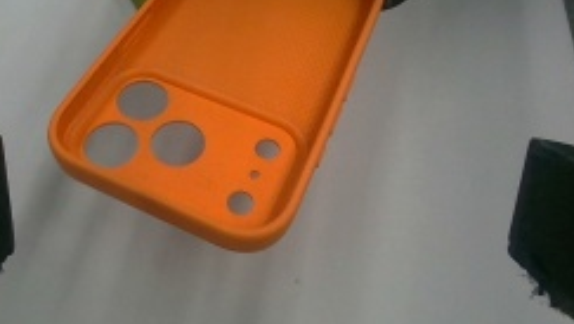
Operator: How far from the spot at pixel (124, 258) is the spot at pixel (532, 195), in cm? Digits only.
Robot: 15.6
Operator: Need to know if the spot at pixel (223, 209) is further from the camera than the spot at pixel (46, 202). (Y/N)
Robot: N.
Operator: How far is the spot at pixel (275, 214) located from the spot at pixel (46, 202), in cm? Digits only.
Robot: 11.8
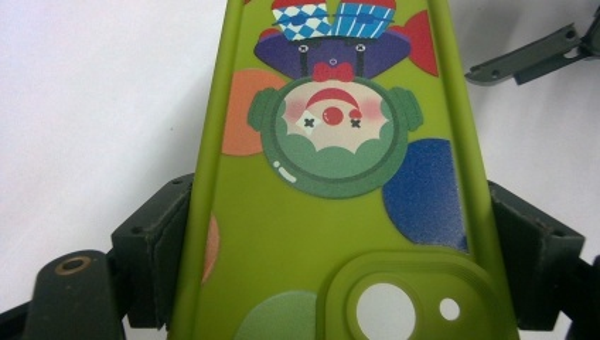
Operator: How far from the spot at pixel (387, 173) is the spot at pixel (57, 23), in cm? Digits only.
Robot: 23.7
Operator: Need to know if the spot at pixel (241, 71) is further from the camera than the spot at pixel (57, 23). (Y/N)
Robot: N.
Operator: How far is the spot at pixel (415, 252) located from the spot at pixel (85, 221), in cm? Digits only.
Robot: 16.3
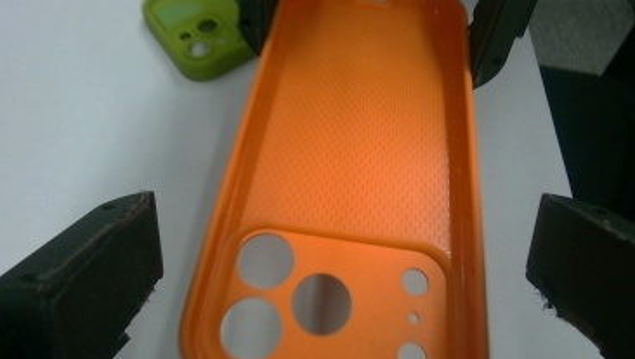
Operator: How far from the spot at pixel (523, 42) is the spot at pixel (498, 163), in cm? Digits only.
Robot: 9.6
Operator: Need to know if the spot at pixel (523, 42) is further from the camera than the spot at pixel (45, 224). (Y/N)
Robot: Y.
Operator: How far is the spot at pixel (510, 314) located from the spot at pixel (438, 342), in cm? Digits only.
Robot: 10.1
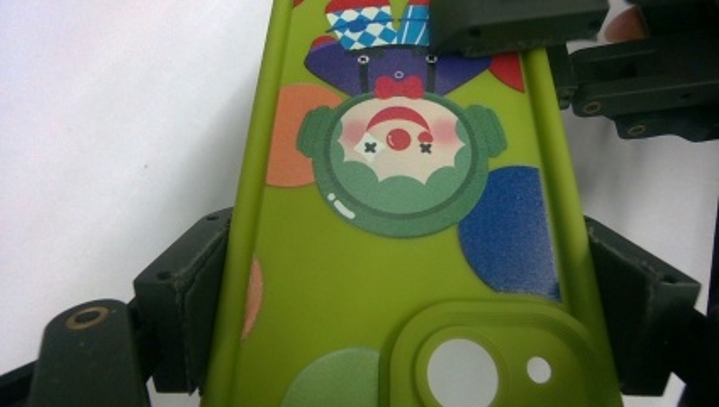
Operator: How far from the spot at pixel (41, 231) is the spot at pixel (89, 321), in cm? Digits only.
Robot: 13.3
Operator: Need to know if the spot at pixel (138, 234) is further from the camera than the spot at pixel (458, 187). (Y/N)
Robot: Y.
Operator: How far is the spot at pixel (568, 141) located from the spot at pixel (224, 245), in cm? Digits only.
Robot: 18.2
